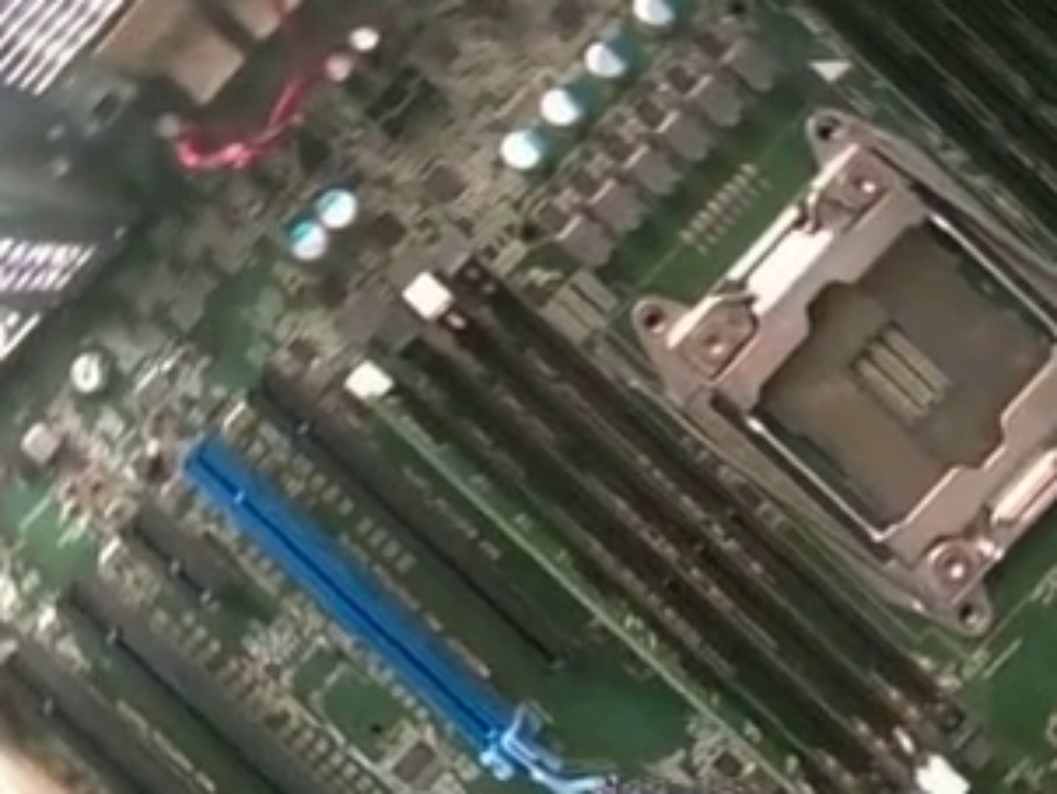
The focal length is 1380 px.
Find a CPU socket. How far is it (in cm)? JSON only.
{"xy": [908, 369], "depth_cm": 30.0}
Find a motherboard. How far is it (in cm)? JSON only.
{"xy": [729, 337], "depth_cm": 29.5}
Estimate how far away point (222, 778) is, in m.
0.305
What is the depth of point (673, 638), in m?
0.298
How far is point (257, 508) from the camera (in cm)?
29.4
